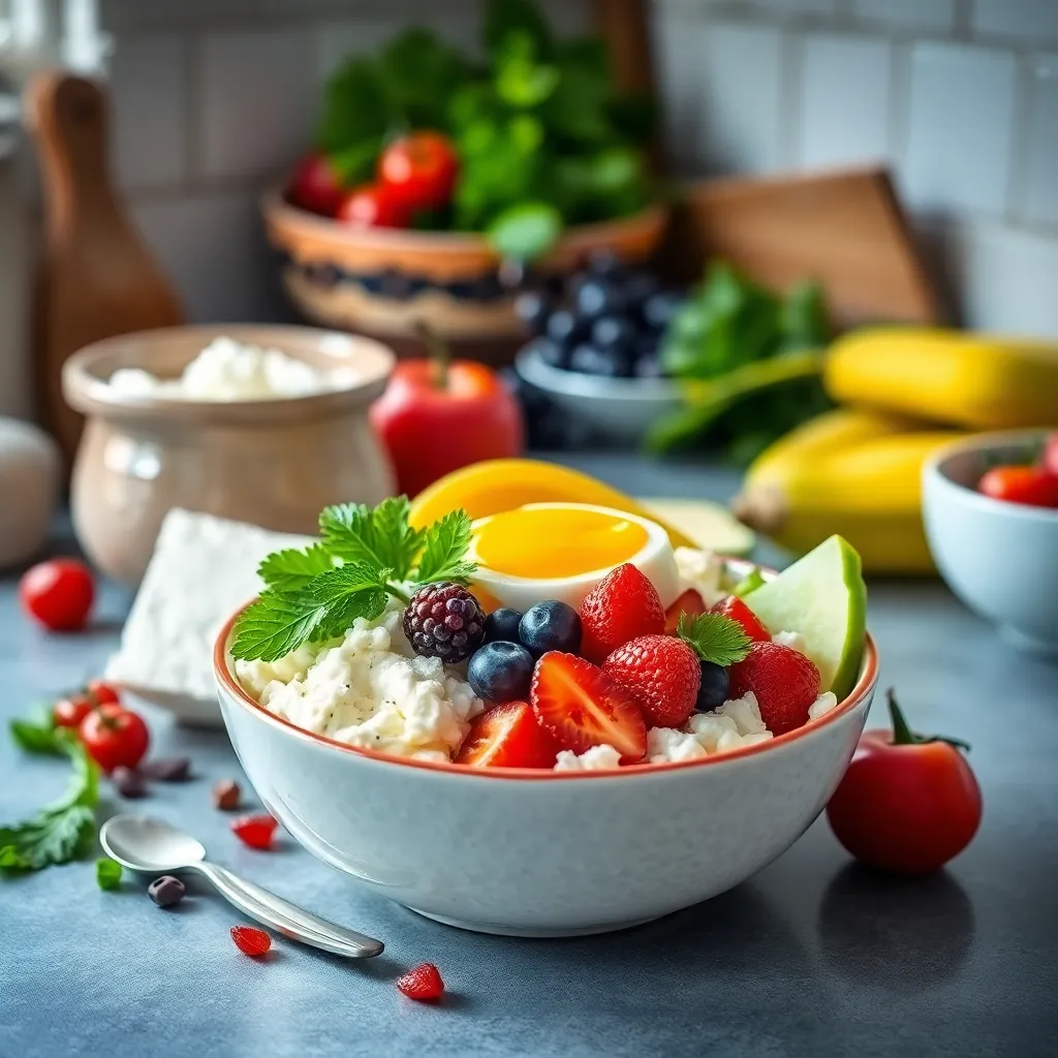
Measured end to end, the cottage cheese at x=234, y=377 is approximately 3.3 in.
Physically, the mint leaf sprig at x=348, y=574 is about 2.7 in in length.
The estimated depth of the mint leaf sprig at x=348, y=574 from the camera is 26.7 in.
